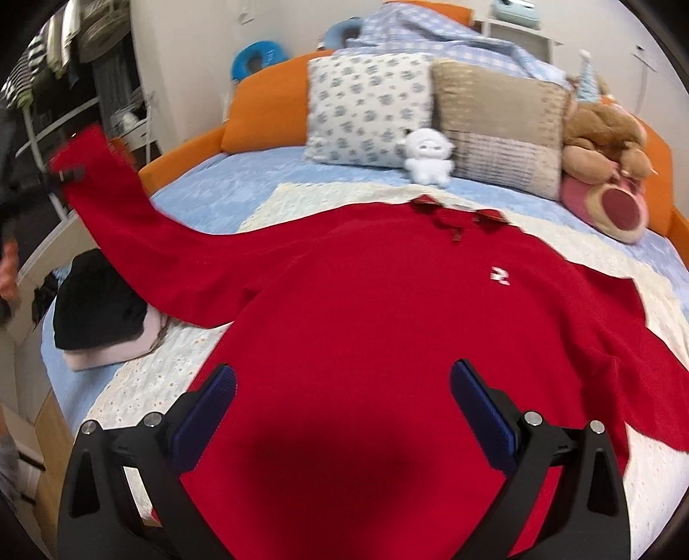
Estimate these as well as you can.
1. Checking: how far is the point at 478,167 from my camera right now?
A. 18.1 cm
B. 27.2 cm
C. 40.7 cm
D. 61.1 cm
D
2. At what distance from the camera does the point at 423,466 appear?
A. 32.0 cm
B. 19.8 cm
B
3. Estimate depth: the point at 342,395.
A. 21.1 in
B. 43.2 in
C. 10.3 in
C
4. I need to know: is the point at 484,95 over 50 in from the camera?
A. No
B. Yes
A
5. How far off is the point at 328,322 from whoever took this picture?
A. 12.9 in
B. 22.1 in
A
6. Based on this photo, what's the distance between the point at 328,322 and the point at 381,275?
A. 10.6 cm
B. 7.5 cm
A
